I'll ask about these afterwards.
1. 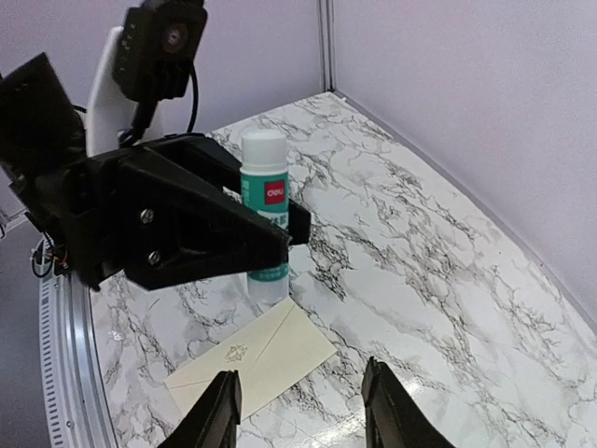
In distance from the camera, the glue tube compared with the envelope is closer.
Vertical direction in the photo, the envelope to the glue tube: up.
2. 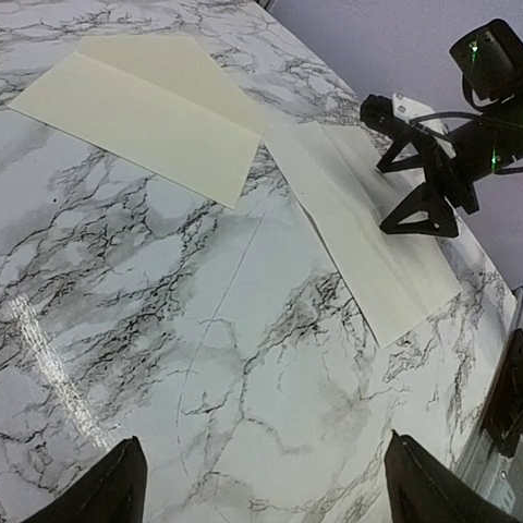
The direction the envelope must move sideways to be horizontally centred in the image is right.
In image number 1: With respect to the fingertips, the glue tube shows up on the left side of the frame.
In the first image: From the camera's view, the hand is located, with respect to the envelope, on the right.
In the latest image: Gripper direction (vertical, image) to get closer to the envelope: up.
